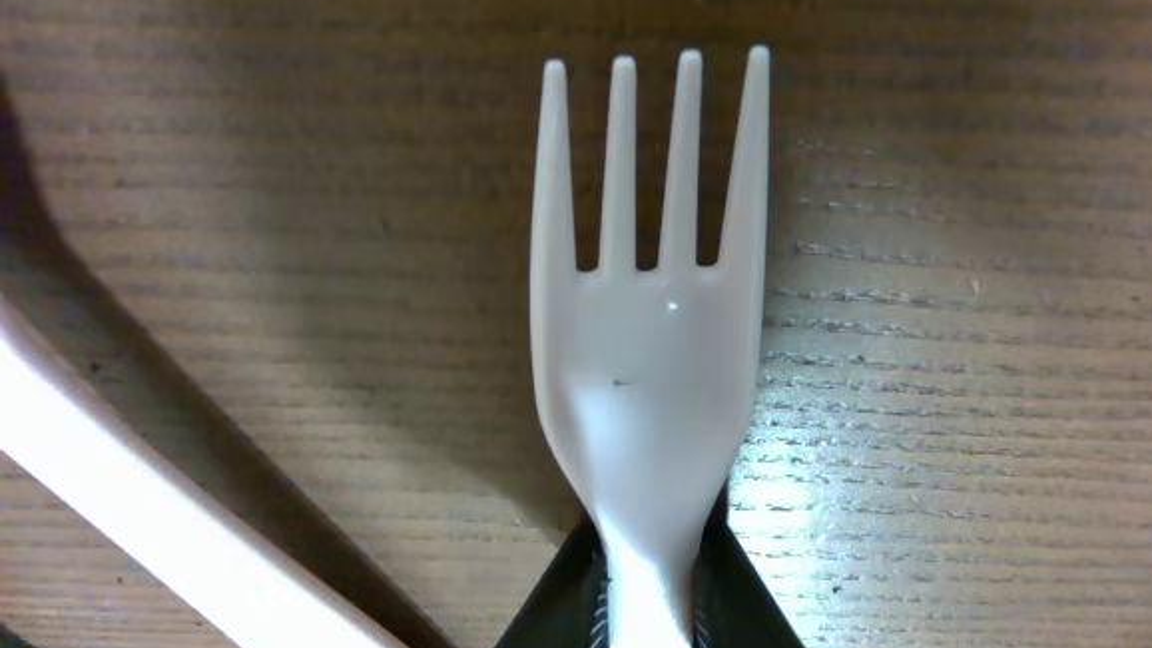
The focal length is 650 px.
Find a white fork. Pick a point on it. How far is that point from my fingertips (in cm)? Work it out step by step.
Where the fingertips would meet: at (636, 557), depth ≈ 9.5 cm
White fork: at (644, 335), depth ≈ 7.1 cm
Ahead = object depth − fingertip depth = 7.1 − 9.5 = -2.4 cm
Right of the fingertips ≈ 0.1 cm
Down from the fingertips ≈ -3.3 cm
Distance = √(ahead² + right² + down²) = √((-2.4)² + 0.1² + (-3.3)²) = 4.1 cm
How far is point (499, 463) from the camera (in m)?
0.09
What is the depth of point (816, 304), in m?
0.07
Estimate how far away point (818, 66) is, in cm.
6.1
